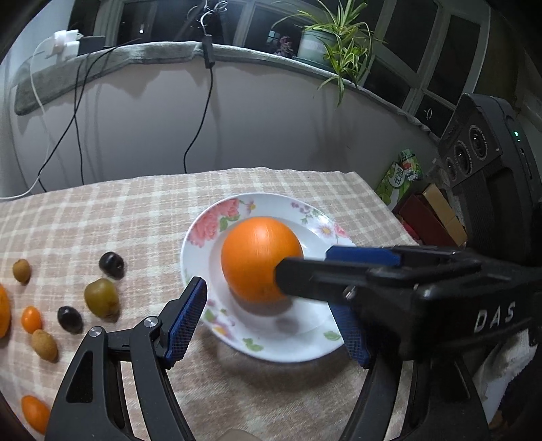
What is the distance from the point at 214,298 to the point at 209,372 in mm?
60

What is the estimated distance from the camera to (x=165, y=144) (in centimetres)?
37.6

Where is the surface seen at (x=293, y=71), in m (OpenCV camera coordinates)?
(0.054, -0.319, 0.345)

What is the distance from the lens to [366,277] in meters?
0.068

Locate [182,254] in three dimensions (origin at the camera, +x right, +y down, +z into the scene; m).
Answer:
(-0.068, 0.023, 0.157)

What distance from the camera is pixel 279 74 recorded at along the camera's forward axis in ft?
1.133

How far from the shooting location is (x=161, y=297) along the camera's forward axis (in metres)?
0.159

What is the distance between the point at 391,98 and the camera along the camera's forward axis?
1.274 metres

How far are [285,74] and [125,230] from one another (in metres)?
0.402

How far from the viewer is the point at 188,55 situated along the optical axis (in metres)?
0.252

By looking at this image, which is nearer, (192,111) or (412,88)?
(192,111)

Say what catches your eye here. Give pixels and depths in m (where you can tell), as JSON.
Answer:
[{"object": "large orange", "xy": [261, 258], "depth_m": 0.133}, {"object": "white flowered plate", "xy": [305, 349], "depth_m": 0.133}, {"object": "potted plant", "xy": [325, 41]}, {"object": "green fruit", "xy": [102, 297], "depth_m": 0.118}]

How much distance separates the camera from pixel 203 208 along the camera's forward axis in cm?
24.7

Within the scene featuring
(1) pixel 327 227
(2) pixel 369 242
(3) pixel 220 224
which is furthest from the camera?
(2) pixel 369 242

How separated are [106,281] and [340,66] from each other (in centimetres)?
44.8

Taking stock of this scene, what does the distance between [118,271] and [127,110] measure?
32.2cm

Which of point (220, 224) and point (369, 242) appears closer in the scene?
point (220, 224)

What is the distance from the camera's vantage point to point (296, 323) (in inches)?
6.40
